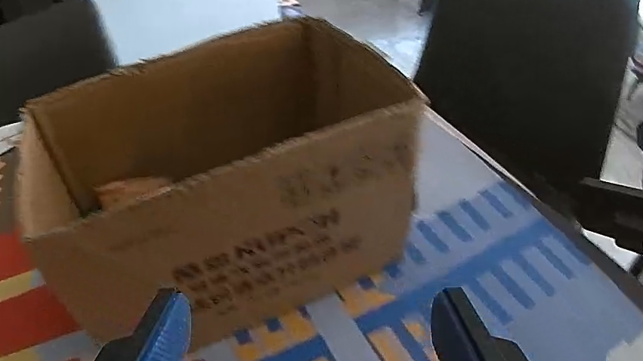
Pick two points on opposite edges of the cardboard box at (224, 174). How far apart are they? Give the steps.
True span: about 20.2 cm
Edges: (181, 52), (275, 315)
Span in the image = sqrt((275 - 181)^2 + (315 - 52)^2) = 279 px
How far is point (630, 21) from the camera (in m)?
0.54
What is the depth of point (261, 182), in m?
0.23
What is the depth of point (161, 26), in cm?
134.5
